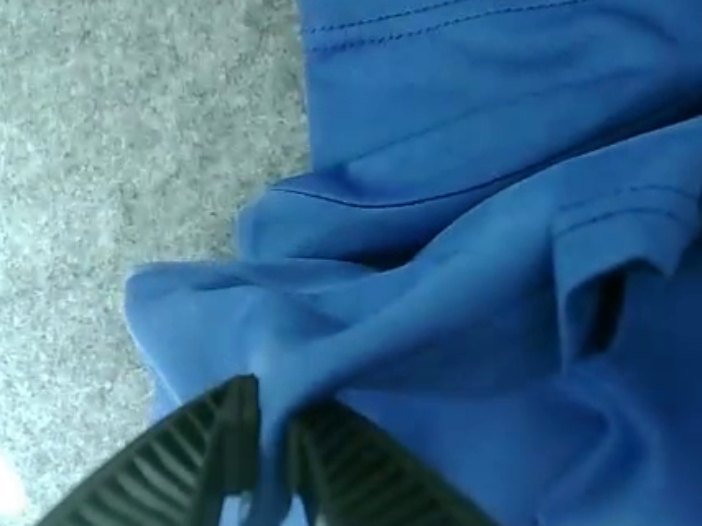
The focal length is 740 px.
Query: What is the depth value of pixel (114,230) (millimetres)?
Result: 248 mm
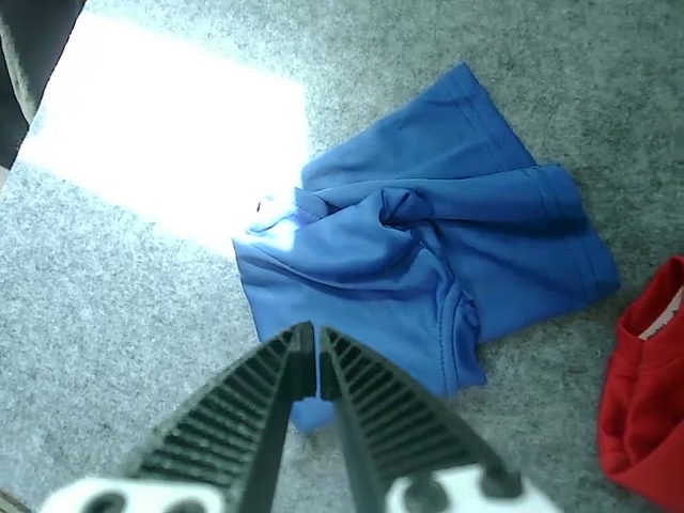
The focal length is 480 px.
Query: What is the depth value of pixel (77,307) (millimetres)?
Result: 350 mm
